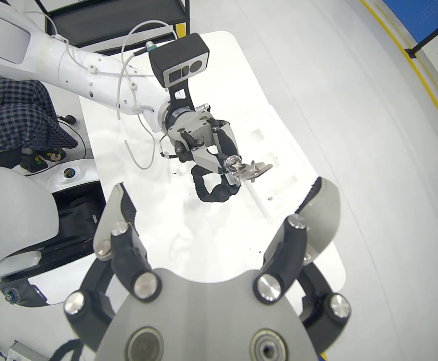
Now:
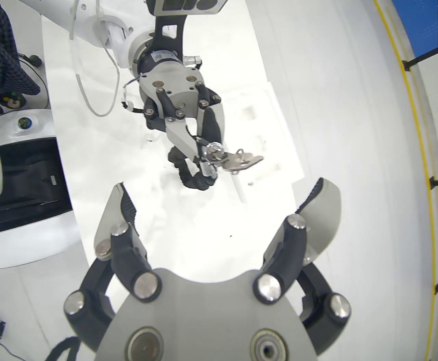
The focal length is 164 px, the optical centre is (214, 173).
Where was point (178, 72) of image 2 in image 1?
[193, 117]
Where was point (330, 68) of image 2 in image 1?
[332, 75]
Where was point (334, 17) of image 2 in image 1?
[325, 28]
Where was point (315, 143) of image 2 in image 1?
[333, 148]
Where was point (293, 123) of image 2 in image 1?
[306, 133]
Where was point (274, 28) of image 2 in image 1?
[270, 53]
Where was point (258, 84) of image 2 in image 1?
[261, 108]
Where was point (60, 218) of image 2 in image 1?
hidden
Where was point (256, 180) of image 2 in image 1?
[275, 194]
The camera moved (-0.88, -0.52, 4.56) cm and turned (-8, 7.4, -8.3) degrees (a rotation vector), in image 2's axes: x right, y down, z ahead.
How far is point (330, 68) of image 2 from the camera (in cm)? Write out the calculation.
Same point in image 1: (332, 75)
Lens distortion: too large to triangulate
Depth by eye ≈ 133.3 cm
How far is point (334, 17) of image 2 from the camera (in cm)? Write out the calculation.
Same point in image 1: (325, 28)
Lens distortion: too large to triangulate
Depth by eye ≈ 137.0 cm
